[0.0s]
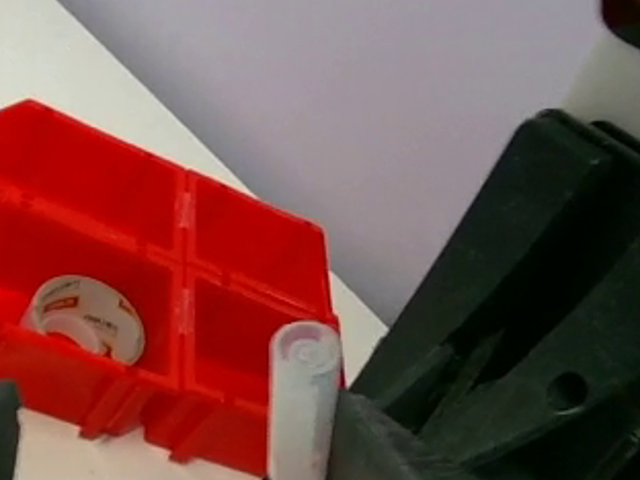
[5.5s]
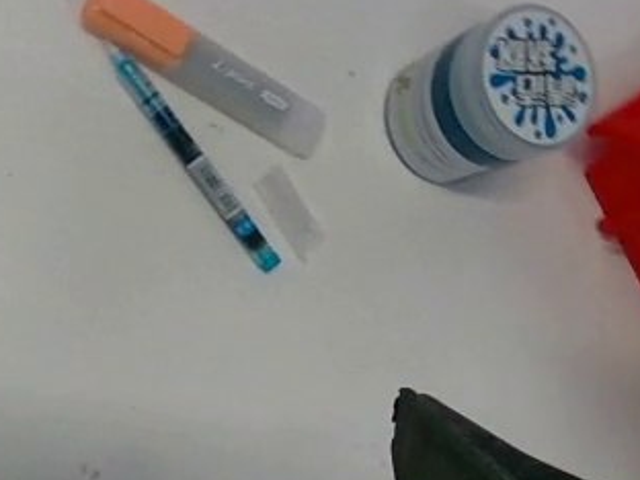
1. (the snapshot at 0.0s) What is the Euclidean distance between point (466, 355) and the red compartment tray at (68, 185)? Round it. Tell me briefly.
Roughly 21 inches.
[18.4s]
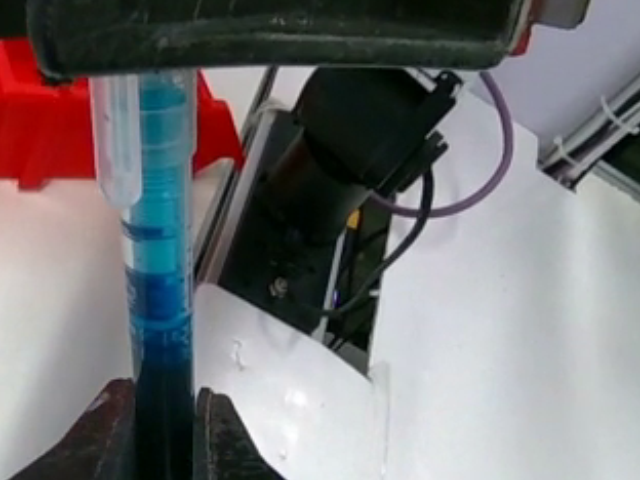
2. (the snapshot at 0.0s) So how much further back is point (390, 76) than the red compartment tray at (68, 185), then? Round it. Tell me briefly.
Just about 6 inches.
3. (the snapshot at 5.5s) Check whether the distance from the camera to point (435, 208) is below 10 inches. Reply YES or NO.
NO
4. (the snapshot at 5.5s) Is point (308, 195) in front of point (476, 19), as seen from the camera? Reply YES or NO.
YES
